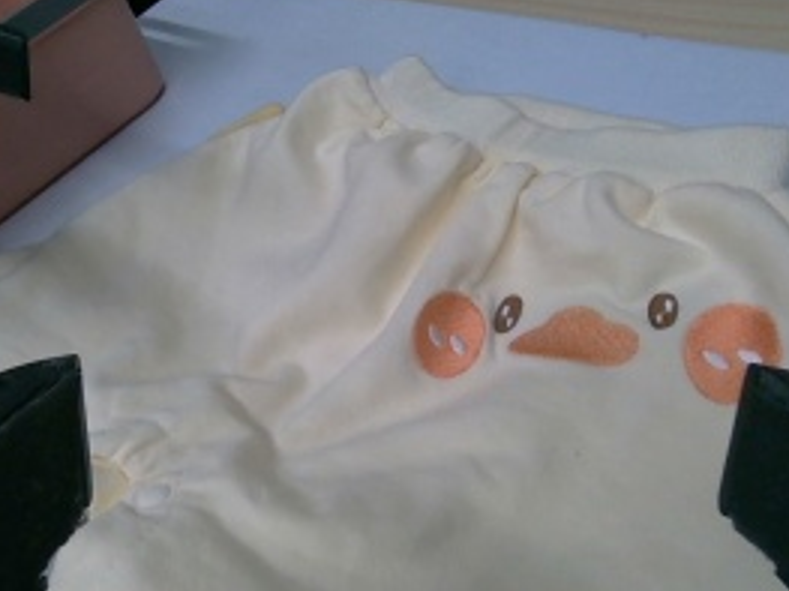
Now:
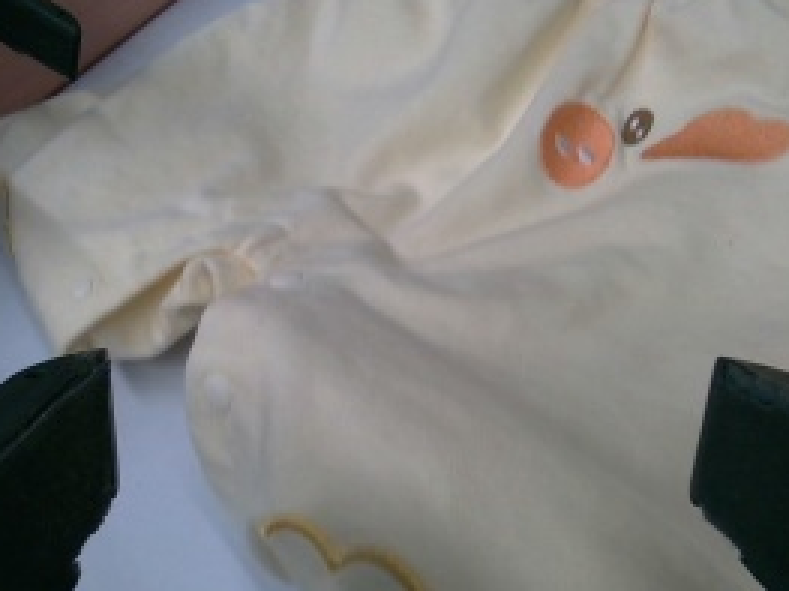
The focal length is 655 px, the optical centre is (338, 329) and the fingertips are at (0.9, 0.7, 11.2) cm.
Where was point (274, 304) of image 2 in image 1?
[128, 540]
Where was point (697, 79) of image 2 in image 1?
[558, 274]
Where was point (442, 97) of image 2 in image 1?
[328, 281]
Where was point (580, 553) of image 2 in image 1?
out of view
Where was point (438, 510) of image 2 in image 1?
out of view
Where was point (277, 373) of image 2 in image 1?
out of view
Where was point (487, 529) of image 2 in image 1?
out of view
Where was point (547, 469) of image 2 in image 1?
out of view
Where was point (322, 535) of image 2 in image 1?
out of view
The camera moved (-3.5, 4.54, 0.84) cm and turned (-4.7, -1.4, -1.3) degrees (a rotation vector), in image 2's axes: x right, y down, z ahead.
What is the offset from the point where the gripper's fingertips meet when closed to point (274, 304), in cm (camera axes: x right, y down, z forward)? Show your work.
Same point in image 1: (128, 540)
Lens distortion: small
Corrected for the turn = (128, 540) rotated by (4.7, 1.4, 1.3) degrees = (146, 476)
Disparity in y = 476 - 304 = 172 px
Pixels from centre = 476 - 329 = 147 px
Depth = (focal length × move down - pixels from centre × move ahead) / disparity = (655 × 4.54 - 147 × 0.84) / 172 = (2973.7 - 123.48) / 172 = 2850.22 / 172 = 16.6 cm
Right of the camera = (x - centre x) × depth / focal length = (274 - 338) × 16.6 / 655 = -1.6 cm
Down from the camera = (y - centre y) × depth / focal length = (304 - 329) × 16.6 / 655 = -0.6 cm
Offset = (right, down, depth) - fingertips = (-1.6, -0.6, 16.6) - (0.9, 0.7, 11.2) = (-2.5, -1.3, 5.4) cm
Would the fingertips close on that exact spot? no
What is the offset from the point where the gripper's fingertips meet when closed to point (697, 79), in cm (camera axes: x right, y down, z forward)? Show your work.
Same point in image 1: (558, 274)
Lens distortion: small
Corrected for the turn = (558, 274) rotated by (4.7, 1.4, 1.3) degrees = (580, 224)
Disparity in y = 224 - 79 = 145 px
Pixels from centre = 224 - 329 = -105 px
Depth = (focal length × move down - pixels from centre × move ahead) / disparity = (655 × 4.54 - (-105) × 0.84) / 145 = (2973.7 - (-88.2)) / 145 = 3061.9 / 145 = 21.1 cm
Right of the camera ≈ 11.7 cm
Down from the camera ≈ -8.2 cm
Offset = (right, down, depth) - fingertips = (11.7, -8.2, 21.1) - (0.9, 0.7, 11.2) = (10.8, -8.9, 9.9) cm
Would the fingertips close on that exact spot? no
